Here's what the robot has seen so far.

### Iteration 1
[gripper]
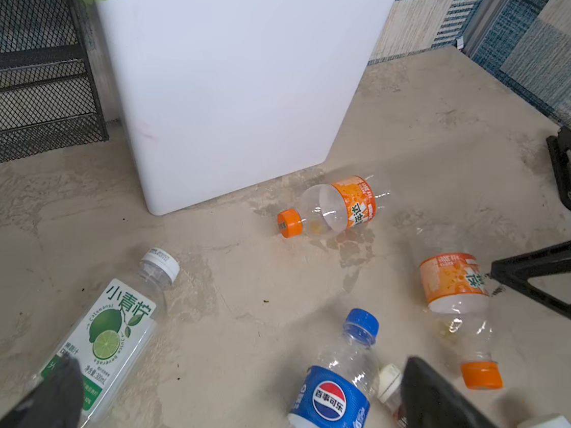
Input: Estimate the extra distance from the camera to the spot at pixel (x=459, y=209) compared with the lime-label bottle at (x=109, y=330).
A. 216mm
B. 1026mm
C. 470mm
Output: A
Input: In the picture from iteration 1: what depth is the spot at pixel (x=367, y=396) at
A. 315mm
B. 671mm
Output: A

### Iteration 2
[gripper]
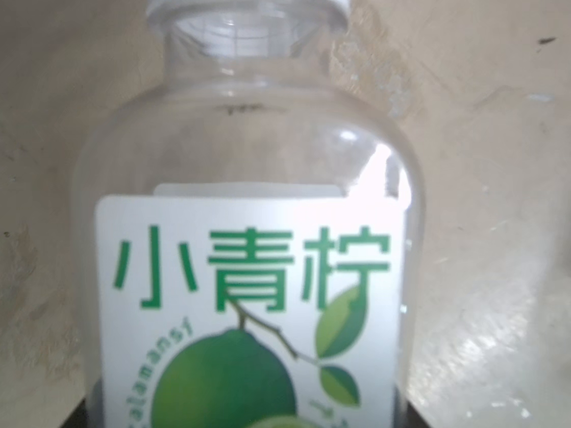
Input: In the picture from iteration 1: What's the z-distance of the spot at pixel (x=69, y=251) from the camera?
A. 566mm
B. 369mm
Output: B
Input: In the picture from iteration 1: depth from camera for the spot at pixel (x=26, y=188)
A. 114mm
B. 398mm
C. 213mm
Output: B
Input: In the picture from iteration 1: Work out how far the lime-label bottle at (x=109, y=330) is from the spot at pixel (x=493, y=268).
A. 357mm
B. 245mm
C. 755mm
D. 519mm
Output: A
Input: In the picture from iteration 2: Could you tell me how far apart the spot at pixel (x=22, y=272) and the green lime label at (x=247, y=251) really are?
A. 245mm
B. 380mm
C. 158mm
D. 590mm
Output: C
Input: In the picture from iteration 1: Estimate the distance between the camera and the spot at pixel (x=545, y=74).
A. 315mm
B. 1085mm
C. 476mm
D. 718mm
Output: D
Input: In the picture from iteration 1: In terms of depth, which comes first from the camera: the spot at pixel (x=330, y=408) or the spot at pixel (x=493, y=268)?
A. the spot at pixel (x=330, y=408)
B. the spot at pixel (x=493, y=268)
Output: A
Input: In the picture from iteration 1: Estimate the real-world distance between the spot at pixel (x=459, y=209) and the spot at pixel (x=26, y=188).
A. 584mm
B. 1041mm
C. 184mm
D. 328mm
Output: A
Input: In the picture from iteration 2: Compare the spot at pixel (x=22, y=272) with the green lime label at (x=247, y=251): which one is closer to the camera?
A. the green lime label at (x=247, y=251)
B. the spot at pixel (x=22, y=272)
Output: A
